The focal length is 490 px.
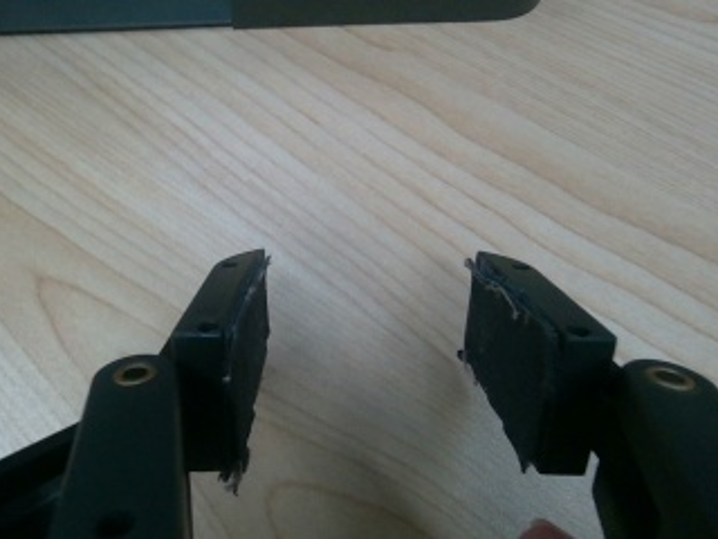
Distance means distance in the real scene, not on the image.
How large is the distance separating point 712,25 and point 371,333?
18.1 cm

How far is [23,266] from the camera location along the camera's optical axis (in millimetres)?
116

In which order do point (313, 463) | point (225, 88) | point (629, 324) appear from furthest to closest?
1. point (225, 88)
2. point (629, 324)
3. point (313, 463)

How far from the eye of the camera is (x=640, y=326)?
0.13 meters

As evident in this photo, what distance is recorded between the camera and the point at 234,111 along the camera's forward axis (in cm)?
14.7

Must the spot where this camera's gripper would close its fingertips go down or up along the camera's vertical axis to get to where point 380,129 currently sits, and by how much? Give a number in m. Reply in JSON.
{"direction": "up", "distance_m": 0.049}

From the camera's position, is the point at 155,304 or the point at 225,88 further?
the point at 225,88

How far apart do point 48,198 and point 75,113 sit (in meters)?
0.03

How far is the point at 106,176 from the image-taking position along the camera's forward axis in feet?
0.43

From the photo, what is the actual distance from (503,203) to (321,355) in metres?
0.07

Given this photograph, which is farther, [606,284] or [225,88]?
[225,88]

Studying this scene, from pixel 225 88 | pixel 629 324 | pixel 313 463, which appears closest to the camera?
pixel 313 463

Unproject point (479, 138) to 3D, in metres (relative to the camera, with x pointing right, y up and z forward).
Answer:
(0.036, 0.040, 0.151)

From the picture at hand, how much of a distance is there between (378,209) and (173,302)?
59 mm

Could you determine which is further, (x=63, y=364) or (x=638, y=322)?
(x=638, y=322)

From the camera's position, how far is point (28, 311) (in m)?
0.11

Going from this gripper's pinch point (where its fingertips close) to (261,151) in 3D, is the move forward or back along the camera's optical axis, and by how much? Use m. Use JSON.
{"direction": "forward", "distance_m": 0.028}

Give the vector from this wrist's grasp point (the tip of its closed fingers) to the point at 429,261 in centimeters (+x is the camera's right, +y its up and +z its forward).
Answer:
(1.8, 0.8, 1.6)

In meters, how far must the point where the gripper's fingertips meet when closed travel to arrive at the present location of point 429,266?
0.03

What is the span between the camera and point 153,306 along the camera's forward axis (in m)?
0.11

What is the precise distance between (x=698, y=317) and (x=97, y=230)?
0.16 m

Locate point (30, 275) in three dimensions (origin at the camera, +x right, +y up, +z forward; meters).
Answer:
(-0.082, -0.001, 0.115)

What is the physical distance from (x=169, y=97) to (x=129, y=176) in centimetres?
3.2

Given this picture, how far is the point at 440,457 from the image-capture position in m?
0.11

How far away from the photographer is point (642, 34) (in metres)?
0.18

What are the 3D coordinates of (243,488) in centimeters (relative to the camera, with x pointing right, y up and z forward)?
(-2.4, -4.5, 9.8)

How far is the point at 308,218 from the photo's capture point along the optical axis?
0.13 m
